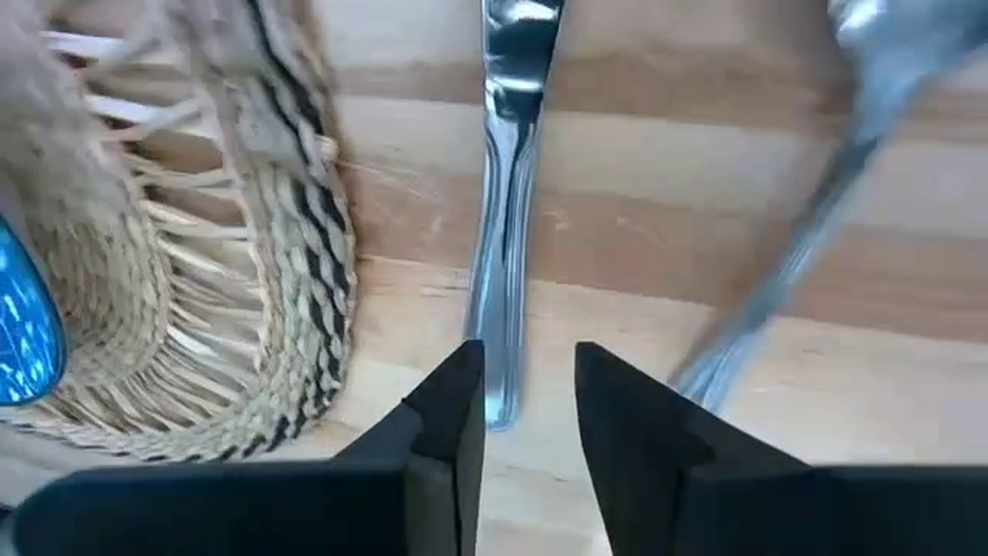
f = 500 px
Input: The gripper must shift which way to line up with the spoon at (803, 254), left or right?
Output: right
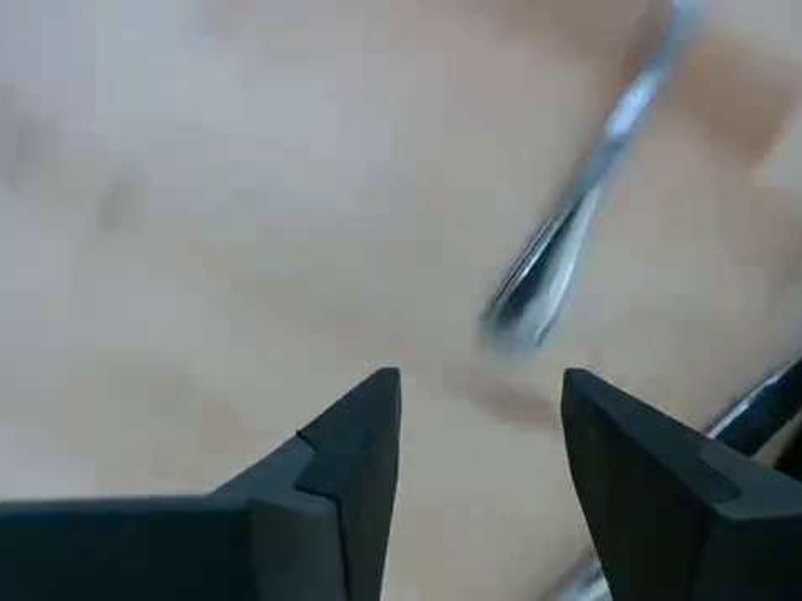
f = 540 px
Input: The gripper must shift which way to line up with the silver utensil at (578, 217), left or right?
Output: right
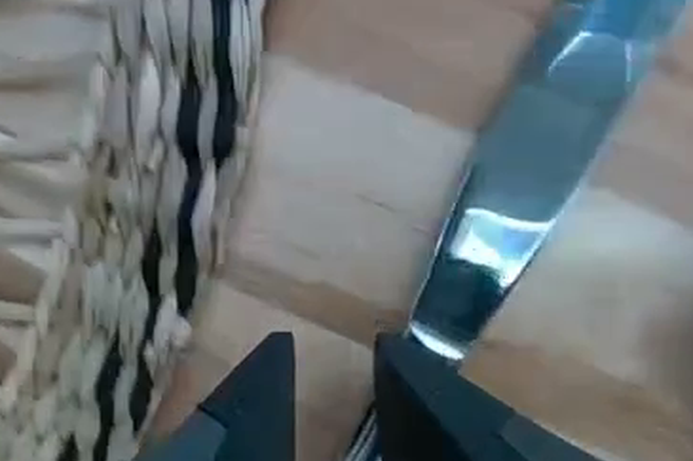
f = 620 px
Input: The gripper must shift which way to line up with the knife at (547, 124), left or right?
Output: right
